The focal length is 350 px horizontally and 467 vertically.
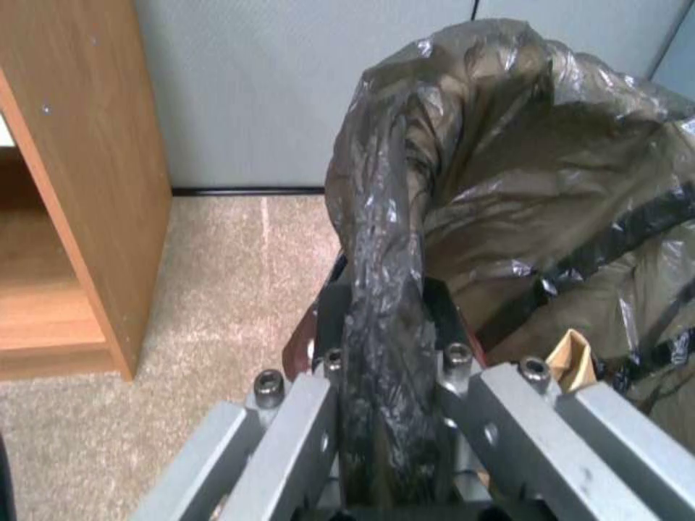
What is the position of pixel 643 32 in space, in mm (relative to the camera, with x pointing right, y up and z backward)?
(567, 336, -684)

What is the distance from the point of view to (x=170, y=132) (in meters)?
0.659

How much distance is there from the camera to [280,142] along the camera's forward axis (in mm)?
715

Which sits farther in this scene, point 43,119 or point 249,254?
point 249,254

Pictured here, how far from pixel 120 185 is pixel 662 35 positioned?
0.979m

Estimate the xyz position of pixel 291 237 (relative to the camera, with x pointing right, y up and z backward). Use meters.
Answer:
(-0.117, 0.040, -0.723)

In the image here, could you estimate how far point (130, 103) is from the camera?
1.672 feet

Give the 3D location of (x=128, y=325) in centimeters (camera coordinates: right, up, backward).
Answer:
(-31.4, -6.6, -50.1)

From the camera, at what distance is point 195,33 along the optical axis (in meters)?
0.564

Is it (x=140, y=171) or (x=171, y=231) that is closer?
(x=140, y=171)

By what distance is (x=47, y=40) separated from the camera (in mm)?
326

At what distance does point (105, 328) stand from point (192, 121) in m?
0.330

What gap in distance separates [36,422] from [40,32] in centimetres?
37.3

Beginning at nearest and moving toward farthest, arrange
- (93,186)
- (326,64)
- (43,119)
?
(43,119) → (93,186) → (326,64)

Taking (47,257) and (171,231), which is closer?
(47,257)

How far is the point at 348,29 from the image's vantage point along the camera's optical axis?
0.600 metres

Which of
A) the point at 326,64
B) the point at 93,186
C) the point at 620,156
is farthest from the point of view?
the point at 326,64

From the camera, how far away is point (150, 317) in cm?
57.6

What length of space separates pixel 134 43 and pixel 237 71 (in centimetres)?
15.5

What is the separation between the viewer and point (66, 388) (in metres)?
0.496

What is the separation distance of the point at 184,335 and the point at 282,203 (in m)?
0.304

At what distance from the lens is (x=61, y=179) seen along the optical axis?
0.345 metres

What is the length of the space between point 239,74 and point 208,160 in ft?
0.526
